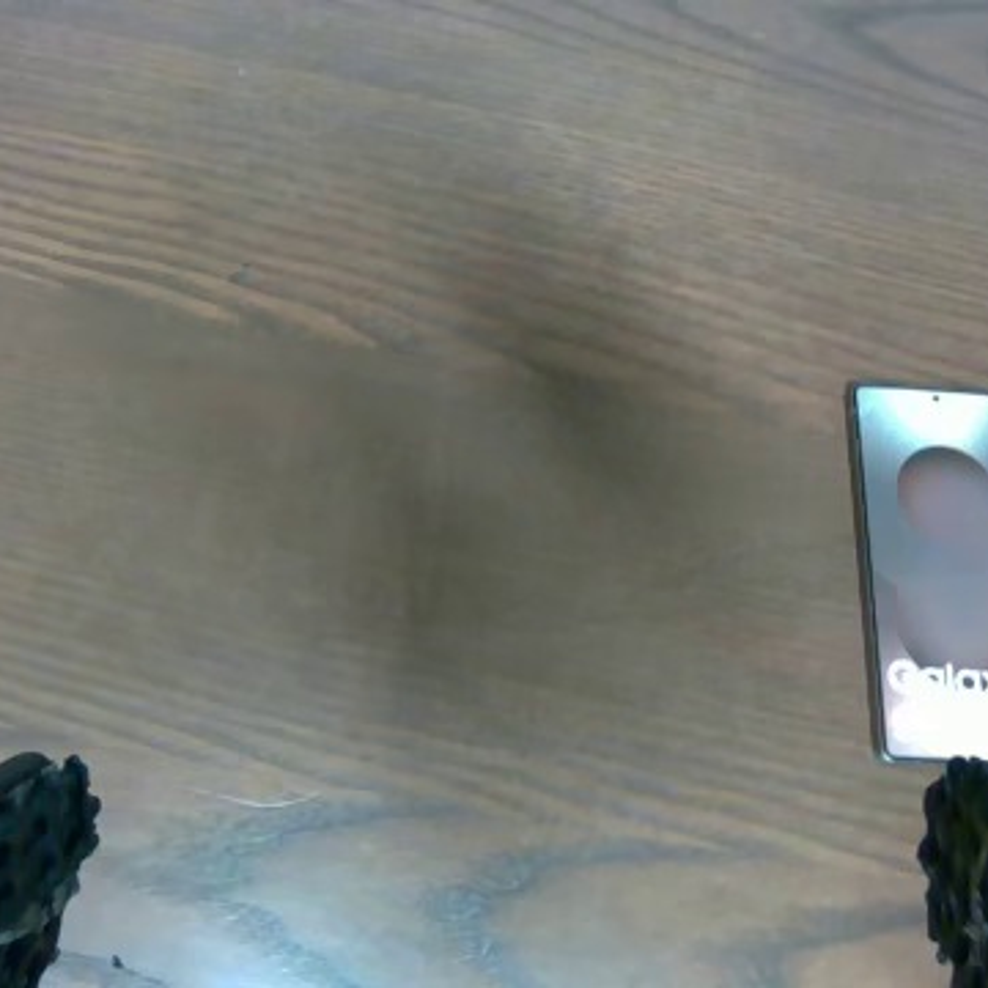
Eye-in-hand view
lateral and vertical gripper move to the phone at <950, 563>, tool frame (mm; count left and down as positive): [-189, 121]
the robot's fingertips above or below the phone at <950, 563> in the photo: below
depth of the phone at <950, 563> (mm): 380
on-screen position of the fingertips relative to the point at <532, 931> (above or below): above
